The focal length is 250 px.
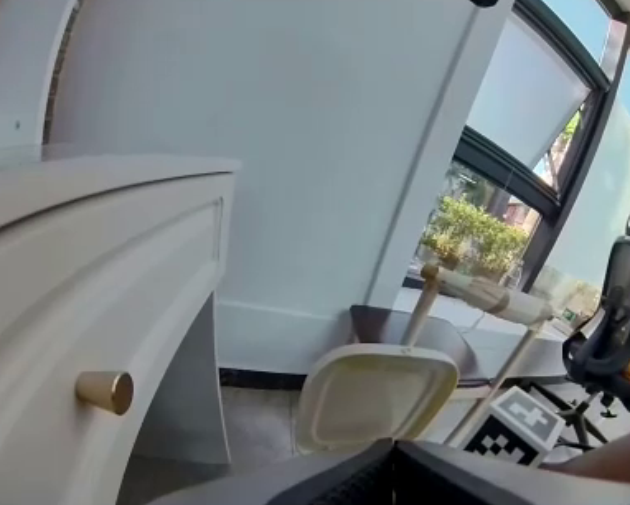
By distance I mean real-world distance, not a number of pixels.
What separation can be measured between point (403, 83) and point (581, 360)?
1304mm

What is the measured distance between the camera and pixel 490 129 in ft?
3.181

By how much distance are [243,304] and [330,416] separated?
1.841 ft

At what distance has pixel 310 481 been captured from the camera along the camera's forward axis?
0.054m

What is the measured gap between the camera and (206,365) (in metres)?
0.442

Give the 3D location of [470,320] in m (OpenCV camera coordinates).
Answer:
(0.652, 0.272, 0.884)

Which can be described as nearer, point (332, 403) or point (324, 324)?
point (332, 403)

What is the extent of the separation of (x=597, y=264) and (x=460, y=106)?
176.7 centimetres

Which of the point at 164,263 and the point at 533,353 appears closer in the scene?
the point at 164,263

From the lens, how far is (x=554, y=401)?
0.758m

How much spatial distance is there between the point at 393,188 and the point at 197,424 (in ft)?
2.569

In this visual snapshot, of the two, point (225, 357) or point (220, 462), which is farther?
point (225, 357)

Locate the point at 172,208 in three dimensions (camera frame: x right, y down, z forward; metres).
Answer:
(-0.110, -0.036, 0.195)

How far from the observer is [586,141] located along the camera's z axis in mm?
844

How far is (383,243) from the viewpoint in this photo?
738mm

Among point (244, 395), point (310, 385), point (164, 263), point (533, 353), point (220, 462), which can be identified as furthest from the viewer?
point (533, 353)

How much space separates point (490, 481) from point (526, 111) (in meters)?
1.547

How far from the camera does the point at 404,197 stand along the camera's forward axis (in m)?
0.691

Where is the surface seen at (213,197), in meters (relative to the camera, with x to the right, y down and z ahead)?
(-0.113, -0.063, 0.290)

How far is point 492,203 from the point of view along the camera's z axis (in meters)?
1.078

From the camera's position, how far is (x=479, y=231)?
1.133 meters

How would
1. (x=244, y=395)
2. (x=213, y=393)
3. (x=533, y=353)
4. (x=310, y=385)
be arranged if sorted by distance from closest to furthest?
(x=310, y=385) < (x=213, y=393) < (x=244, y=395) < (x=533, y=353)

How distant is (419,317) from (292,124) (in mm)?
552
